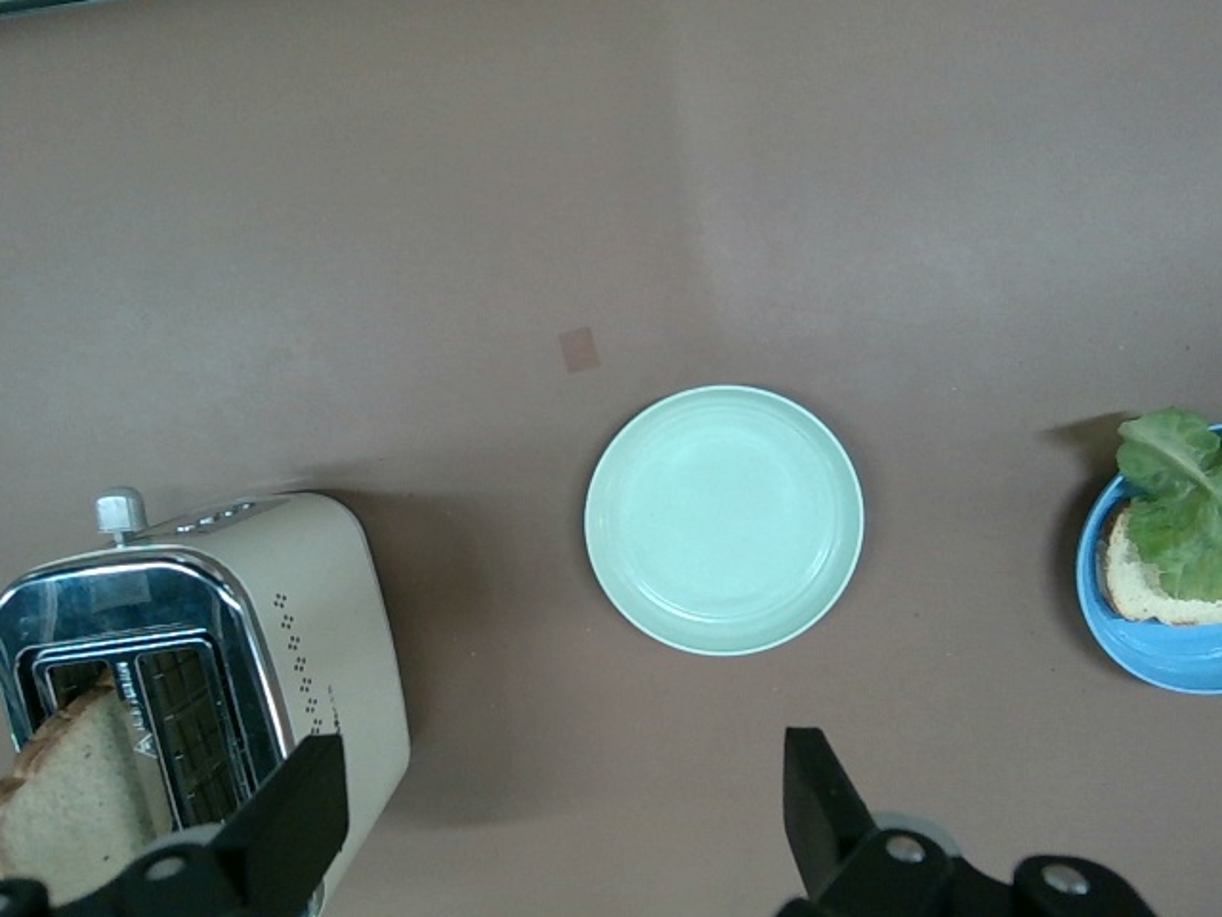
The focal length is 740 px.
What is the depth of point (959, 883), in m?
0.099
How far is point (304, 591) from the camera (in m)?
0.449
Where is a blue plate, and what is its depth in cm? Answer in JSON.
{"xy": [1169, 658], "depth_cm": 54.3}
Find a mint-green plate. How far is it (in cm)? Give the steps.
Pixel: (722, 501)
Edge pixels: (585, 520), (862, 520)
Size in the image = 862 - 585 = 277 px
Actual size: about 19.9 cm
Depth = focal length * actual size / size in the image = 740 * 19.9 / 277 = 53.2 cm
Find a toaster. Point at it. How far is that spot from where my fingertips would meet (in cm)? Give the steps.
Where the fingertips would meet: at (570, 746), depth: about 16.4 cm
Toaster: at (231, 619), depth: about 39.2 cm
Ahead = object depth - fingertip depth = 39.2 - 16.4 = 22.8 cm
Right of the fingertips: about -19.5 cm
Down from the fingertips: about 1.9 cm
Distance = sqrt(ahead^2 + right^2 + down^2) = sqrt(22.8^2 + (-19.5)^2 + 1.9^2) = 30.1 cm
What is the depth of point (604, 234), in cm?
52.6
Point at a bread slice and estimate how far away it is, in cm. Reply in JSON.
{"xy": [73, 807], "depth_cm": 38.9}
